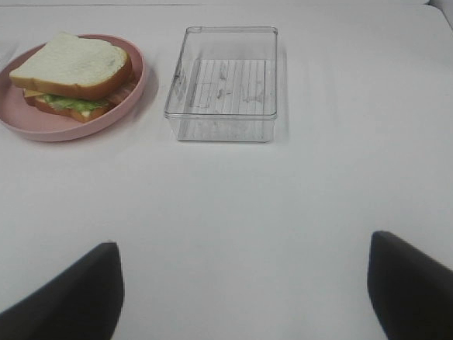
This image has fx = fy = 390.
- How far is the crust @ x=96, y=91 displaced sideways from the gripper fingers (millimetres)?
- 168 millimetres to the left
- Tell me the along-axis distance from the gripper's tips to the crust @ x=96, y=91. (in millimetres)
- About 384 millimetres
